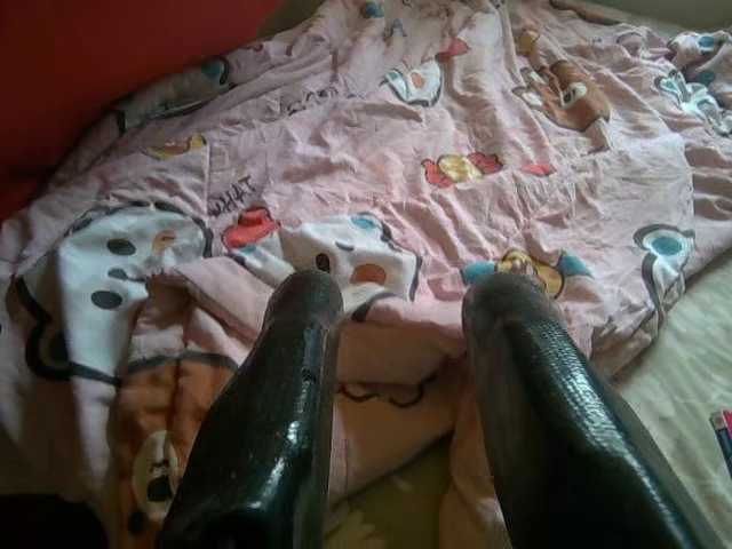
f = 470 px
Query: Where along the depth axis is the point at (78, 305), counting from the camera? Use mm. Digits only.
Result: 326
Query: distance from camera to the point at (228, 397)? Use mm. Digits only.
Result: 62
Query: Could you estimate how far the point at (681, 89) is from the camera? Use mm. Digits only.
Result: 777
Query: depth check: the point at (446, 516) vs the point at (711, 176), which is farther
Result: point at (711, 176)
